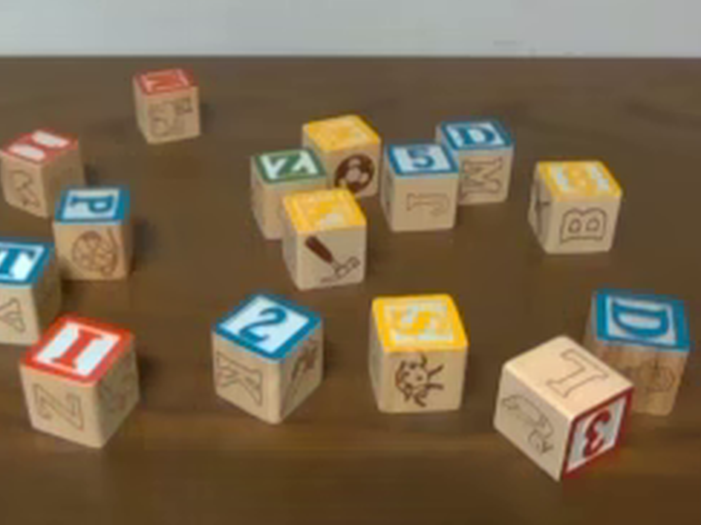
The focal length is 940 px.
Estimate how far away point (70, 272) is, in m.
0.41
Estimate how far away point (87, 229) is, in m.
0.39
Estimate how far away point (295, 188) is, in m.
0.41
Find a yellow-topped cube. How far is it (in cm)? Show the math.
Position in the image: (416, 333)
Endpoints: (418, 295), (418, 411)
Span in the image = 411 - 295 = 116 px
Actual span ≈ 4.0 cm
Distance = focal length * actual span / span in the image = 940 * 4.0 / 116 = 32.4 cm
